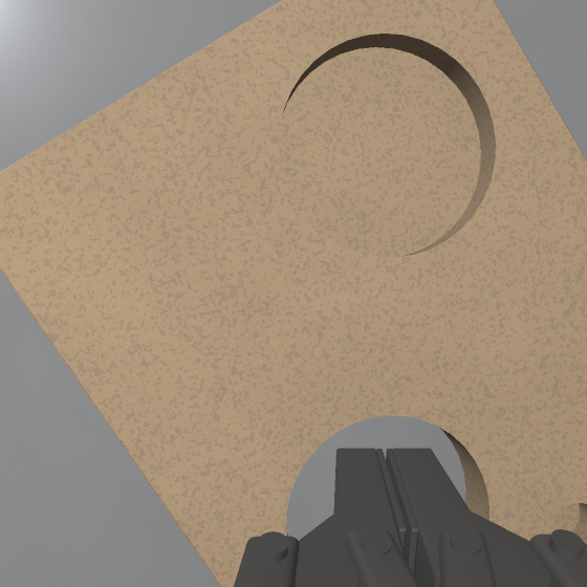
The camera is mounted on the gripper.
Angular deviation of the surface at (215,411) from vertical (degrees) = 90
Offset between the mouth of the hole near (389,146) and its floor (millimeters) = 8
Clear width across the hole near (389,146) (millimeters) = 55
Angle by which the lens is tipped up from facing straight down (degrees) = 6
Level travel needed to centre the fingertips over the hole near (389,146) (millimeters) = 73
